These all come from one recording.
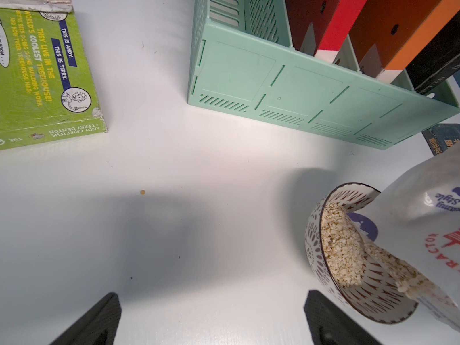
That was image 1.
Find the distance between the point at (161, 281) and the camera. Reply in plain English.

Somewhere near 6.2in.

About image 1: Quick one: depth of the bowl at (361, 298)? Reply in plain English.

7.3in.

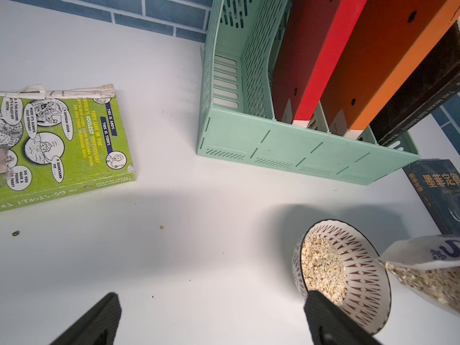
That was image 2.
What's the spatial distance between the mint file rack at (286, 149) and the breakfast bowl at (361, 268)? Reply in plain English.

That's roughly 6.5in.

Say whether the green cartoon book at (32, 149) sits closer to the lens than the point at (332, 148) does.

Yes.

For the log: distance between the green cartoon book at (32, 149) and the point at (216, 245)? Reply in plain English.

9.0in or so.

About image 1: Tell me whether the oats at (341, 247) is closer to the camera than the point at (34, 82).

No.

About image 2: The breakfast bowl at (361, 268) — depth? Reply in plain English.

It's 9.5in away.

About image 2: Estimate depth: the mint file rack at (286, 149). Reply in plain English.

Approximately 11.2in.

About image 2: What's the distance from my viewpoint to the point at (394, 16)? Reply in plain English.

It's about 8.5in away.

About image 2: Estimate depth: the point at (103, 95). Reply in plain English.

Maybe 9.6in.

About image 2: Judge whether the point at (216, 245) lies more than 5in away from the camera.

Yes.

